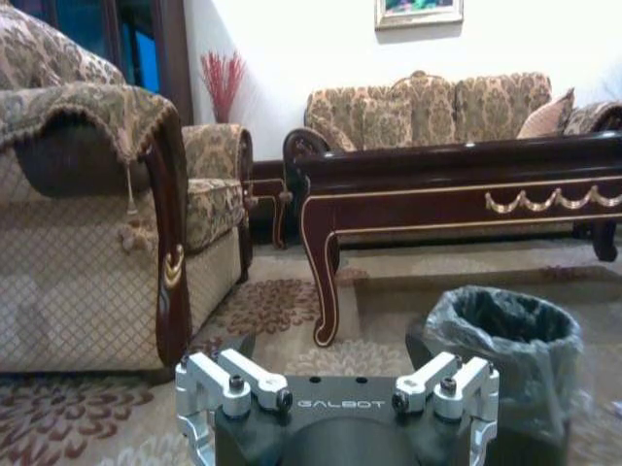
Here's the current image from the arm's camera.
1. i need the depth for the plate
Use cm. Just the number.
Not visible.
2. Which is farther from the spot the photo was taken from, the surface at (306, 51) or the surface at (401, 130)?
surface at (306, 51)
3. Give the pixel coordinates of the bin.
(506, 349)
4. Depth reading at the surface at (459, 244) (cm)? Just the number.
215
